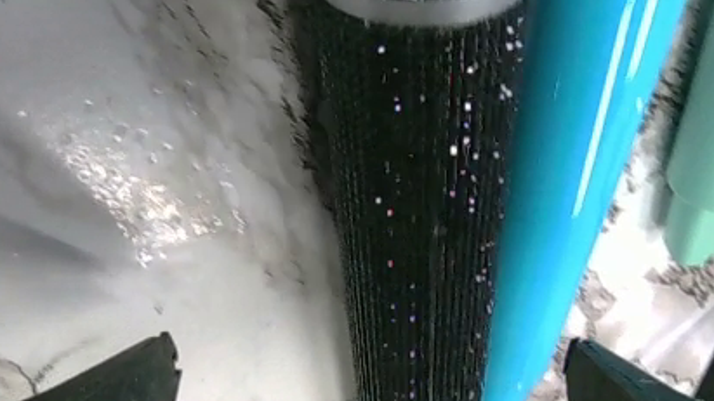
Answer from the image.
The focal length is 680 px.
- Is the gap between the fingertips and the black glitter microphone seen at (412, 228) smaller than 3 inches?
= yes
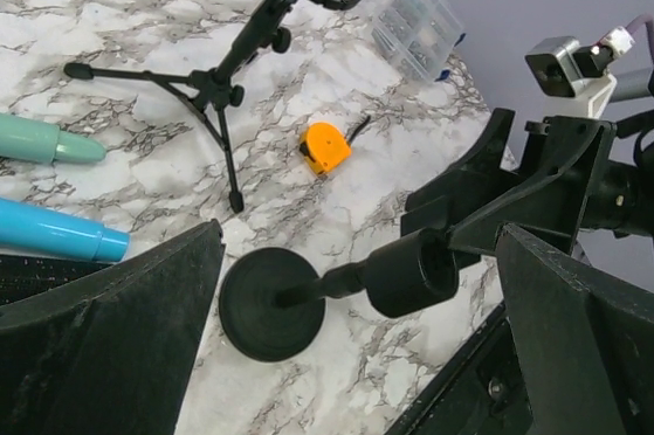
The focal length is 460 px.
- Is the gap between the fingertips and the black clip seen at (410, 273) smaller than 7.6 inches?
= yes
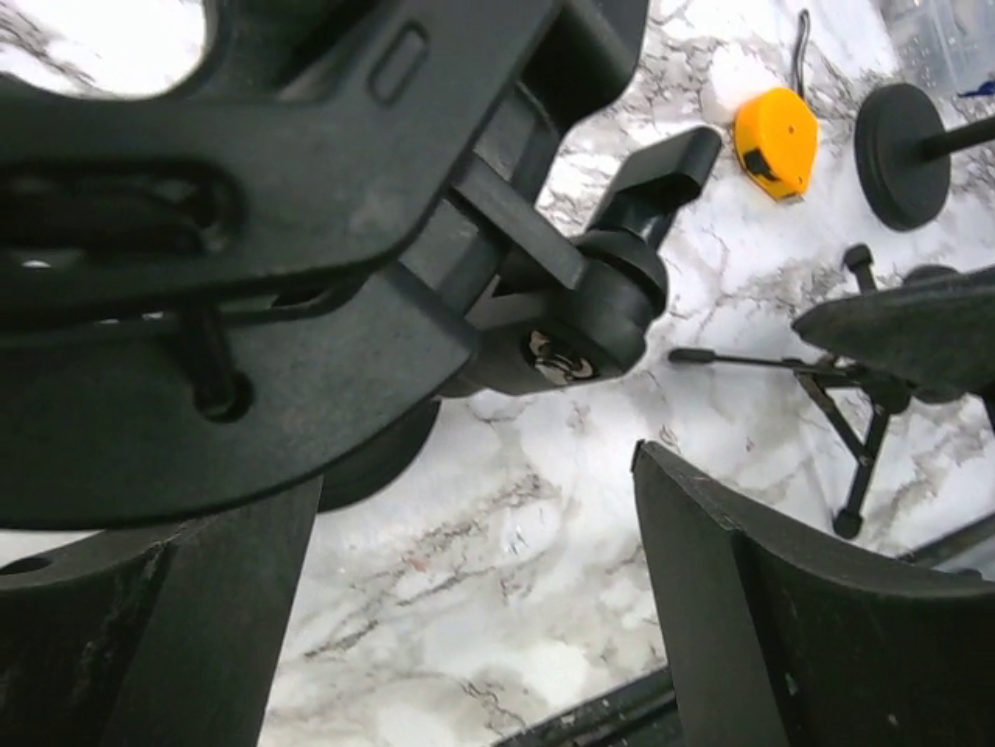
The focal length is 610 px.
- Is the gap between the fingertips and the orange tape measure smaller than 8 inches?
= no
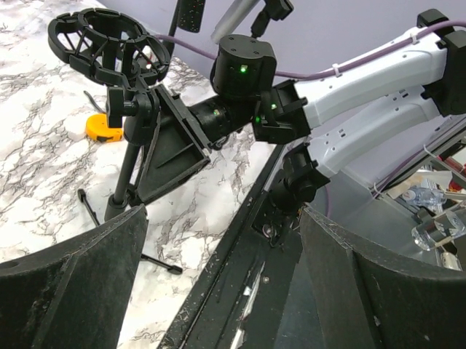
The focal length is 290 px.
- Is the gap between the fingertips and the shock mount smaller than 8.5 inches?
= yes
